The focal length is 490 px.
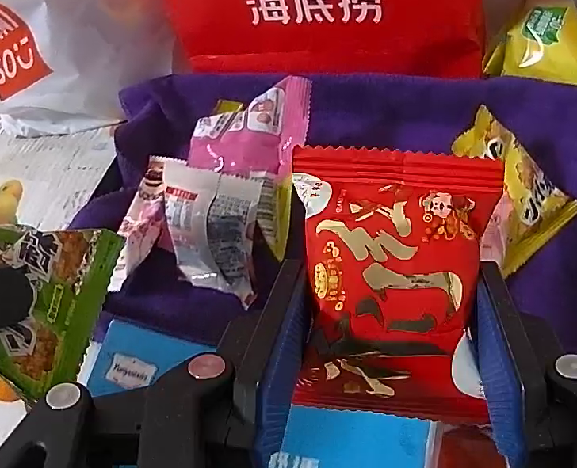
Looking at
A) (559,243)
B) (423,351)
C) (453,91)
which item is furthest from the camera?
(453,91)

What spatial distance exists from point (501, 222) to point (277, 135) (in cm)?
12.8

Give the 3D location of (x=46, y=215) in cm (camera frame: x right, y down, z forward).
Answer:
(-20.2, -0.7, 37.0)

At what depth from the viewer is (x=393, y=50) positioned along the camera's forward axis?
30.4cm

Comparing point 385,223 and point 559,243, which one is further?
point 559,243

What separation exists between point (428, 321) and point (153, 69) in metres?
0.347

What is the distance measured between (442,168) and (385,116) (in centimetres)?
22.1

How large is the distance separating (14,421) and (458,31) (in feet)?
1.276

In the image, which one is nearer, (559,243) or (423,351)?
(423,351)

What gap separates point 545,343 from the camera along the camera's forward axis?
8.4 cm

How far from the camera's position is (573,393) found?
0.224 feet

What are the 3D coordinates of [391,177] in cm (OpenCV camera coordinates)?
(2.6, -1.4, 12.0)

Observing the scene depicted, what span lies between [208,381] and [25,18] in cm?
35.4

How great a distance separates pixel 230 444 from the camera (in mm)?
75

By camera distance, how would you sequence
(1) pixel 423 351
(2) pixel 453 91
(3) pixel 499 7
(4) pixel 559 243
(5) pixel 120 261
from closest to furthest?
(1) pixel 423 351 → (4) pixel 559 243 → (5) pixel 120 261 → (2) pixel 453 91 → (3) pixel 499 7

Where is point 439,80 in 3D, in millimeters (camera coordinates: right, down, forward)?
(99, -102, 302)

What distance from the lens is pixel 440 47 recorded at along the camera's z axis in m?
0.293

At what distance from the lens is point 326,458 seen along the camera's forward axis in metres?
0.169

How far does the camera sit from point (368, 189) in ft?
0.387

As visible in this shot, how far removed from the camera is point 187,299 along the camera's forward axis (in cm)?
29.1

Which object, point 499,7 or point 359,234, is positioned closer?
point 359,234

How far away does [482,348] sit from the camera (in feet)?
0.324

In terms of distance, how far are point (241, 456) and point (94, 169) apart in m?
0.354
